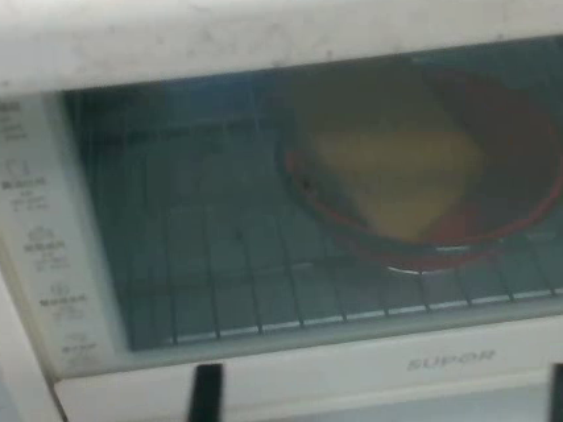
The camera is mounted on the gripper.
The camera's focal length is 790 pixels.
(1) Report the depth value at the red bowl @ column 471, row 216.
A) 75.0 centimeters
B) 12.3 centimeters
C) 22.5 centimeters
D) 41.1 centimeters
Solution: D) 41.1 centimeters
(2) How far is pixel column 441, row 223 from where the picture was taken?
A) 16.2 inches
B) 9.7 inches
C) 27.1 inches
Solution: A) 16.2 inches
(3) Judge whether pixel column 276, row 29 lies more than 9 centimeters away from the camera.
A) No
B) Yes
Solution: B) Yes
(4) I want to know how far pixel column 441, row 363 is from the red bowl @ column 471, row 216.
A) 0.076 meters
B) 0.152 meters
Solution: A) 0.076 meters
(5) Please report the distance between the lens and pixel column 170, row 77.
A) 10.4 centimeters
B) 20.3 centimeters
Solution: B) 20.3 centimeters
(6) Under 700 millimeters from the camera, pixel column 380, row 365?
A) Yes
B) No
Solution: A) Yes
